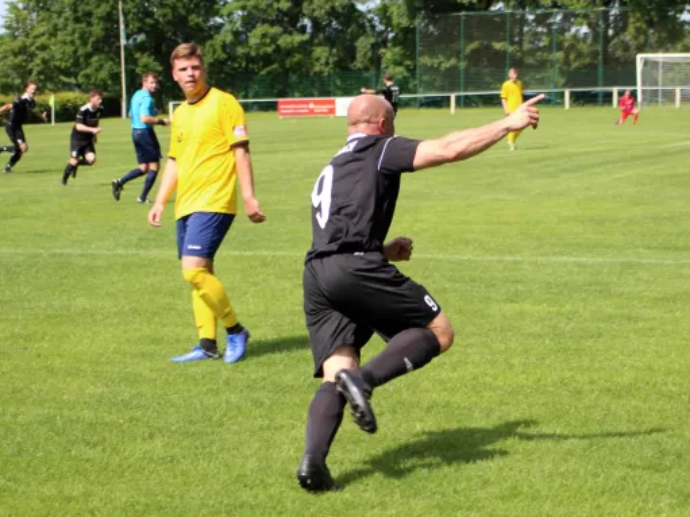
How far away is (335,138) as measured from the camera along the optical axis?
125 ft

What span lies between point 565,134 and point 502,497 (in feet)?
103

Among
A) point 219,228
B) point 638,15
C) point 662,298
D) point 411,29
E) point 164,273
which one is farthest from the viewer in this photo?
point 411,29

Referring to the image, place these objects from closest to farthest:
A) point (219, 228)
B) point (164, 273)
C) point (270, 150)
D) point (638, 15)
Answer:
1. point (219, 228)
2. point (164, 273)
3. point (270, 150)
4. point (638, 15)

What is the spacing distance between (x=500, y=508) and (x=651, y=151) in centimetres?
2351

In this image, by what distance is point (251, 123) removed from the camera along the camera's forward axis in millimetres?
55985

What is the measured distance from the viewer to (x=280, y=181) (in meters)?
22.9

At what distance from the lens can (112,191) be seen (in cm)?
2164

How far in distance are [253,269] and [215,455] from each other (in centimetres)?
657

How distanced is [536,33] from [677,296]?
164ft

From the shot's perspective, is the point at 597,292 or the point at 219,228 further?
the point at 597,292

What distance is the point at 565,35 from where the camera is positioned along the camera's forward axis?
5847 centimetres

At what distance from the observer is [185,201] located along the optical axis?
27.5ft

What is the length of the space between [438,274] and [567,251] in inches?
81.0

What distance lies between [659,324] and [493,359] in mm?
1815

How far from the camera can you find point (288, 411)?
272 inches

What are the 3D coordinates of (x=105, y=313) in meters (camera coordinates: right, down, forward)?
(-2.00, 0.46, 10.14)

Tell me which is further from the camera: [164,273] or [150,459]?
[164,273]

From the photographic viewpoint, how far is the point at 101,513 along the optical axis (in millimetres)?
5172

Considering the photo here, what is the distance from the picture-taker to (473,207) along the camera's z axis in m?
17.8

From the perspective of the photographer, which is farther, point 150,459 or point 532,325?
point 532,325

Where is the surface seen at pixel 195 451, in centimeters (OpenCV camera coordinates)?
(-75, 97, 609)

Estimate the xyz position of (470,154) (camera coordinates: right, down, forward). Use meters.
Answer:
(0.53, -0.44, 5.14)
